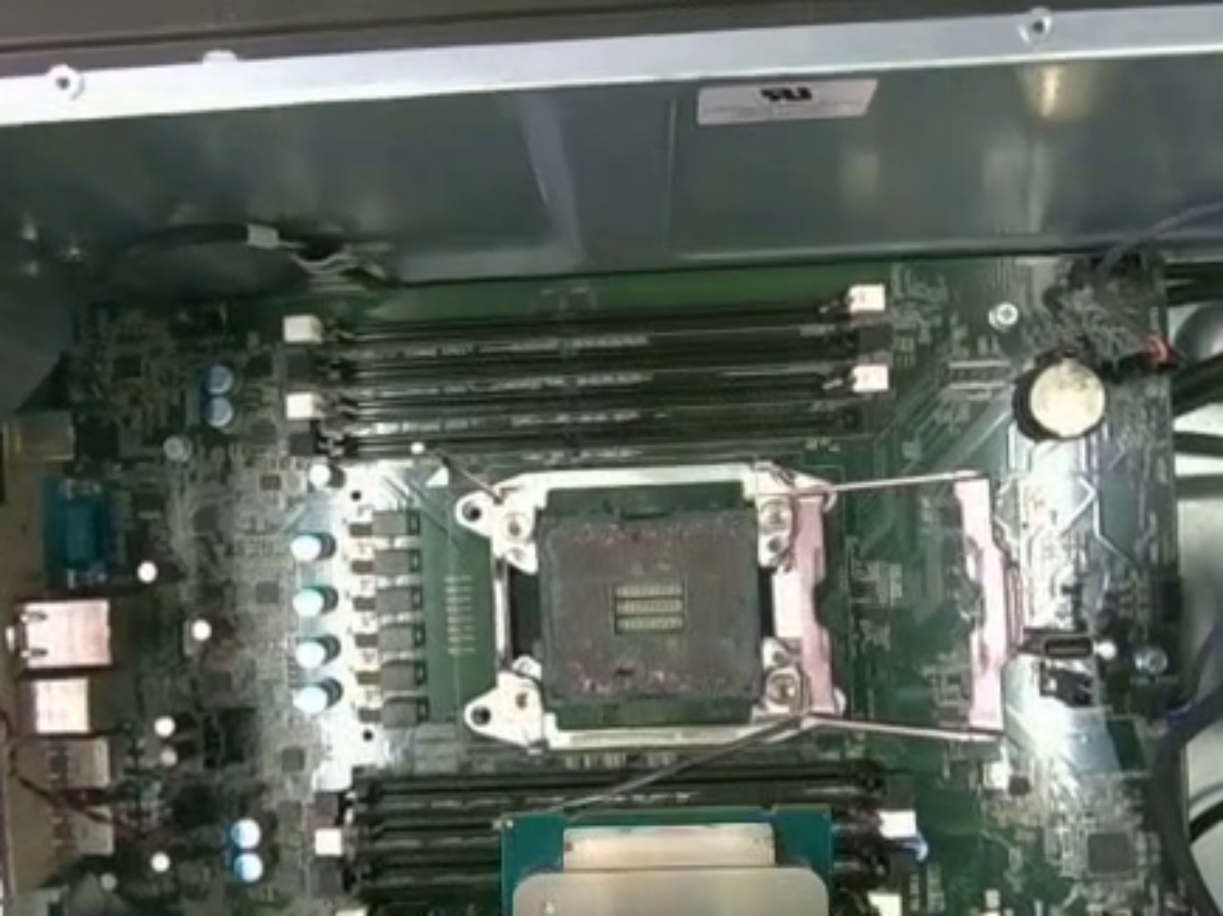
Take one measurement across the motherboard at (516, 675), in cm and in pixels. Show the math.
True span ~ 28.9 cm
Edge pixels: (91, 675), (1170, 675)
Apparent span = 1170 - 91 = 1079 px
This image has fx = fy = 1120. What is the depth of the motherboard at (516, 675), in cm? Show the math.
Depth = focal length * true span / apparent span = 1120 * 28.9 / 1079 = 30.0 cm
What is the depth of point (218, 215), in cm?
25.4
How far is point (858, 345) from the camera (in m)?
0.291
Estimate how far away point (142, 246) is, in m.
0.259
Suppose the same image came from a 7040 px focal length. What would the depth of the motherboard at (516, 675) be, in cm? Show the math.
Depth = focal length * true span / apparent span = 7040 * 28.9 / 1079 = 188.6 cm
